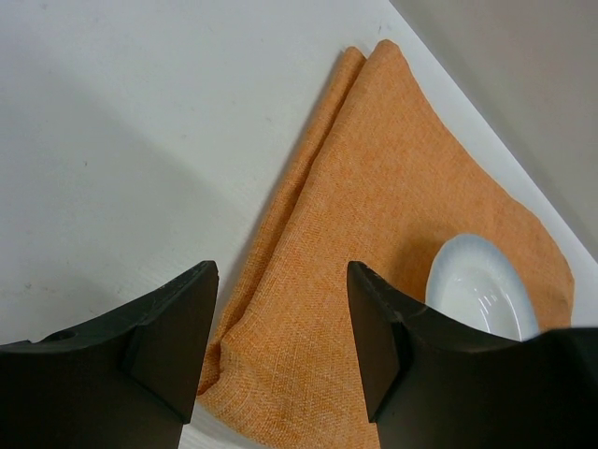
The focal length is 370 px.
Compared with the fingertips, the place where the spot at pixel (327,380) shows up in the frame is lower.
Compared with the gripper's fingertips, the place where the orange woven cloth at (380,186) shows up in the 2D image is higher.
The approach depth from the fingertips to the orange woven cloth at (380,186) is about 6 in.
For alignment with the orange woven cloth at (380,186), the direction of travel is right.
